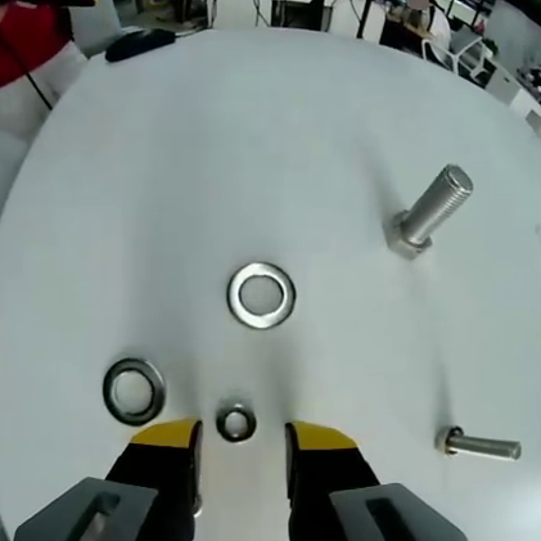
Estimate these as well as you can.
The z-distance from the camera to the large bolt at pixel x=409, y=229 is 0.127 metres.
The camera is separated from the shiny small washer at pixel x=261, y=321 by 0.132 metres.
The shiny small washer at pixel x=261, y=321 has a width of 0.034 metres.
